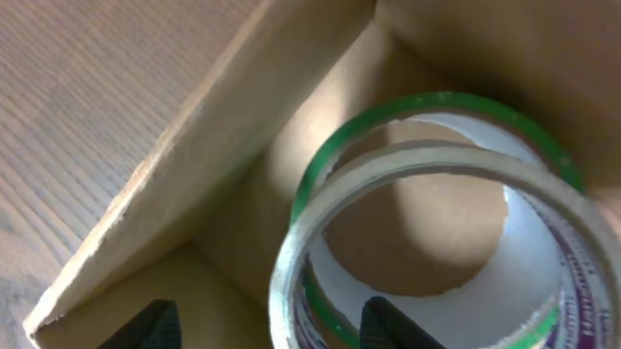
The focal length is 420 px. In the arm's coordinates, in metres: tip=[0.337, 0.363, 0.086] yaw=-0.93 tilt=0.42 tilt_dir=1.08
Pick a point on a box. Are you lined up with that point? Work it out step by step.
Box: at (533, 27)
Where the gripper would land: (275, 316)
Offset right in the picture ≈ 0.061 m
Offset up in the picture ≈ 0.070 m
Picture right, in the arm's axes = (cos(yaw), sin(yaw)) = (cos(-0.93), sin(-0.93)) = (0.598, -0.802)
Picture up, in the arm's axes = (-sin(yaw), cos(yaw)) = (0.802, 0.598)
Move = offset right × picture right + offset up × picture up = 0.061 × (0.598, -0.802) + 0.070 × (0.802, 0.598) = (0.093, -0.007) m
New position = tip + move = (0.337, 0.363) + (0.093, -0.007) = (0.430, 0.356) m
Length of the move = √(0.093² + (-0.007)²) = 0.093 m
Lined up (within 0.02 m)? 0.093 ≥ 0.02, so no
